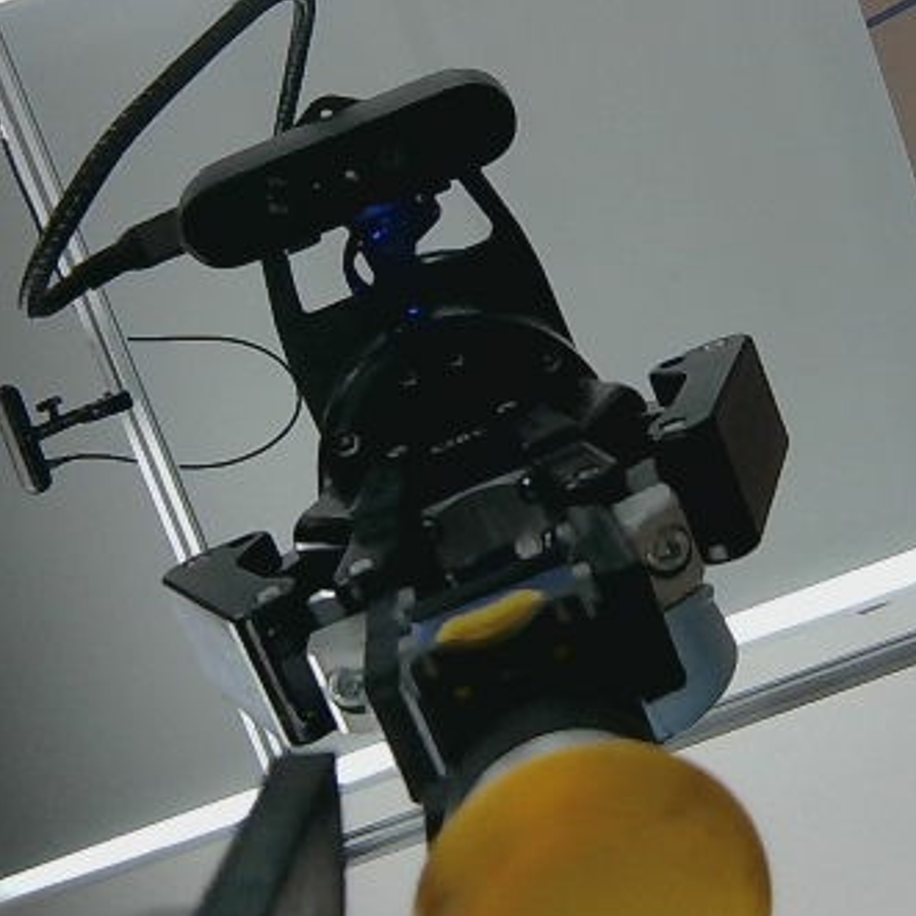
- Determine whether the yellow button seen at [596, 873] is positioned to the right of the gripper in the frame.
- no
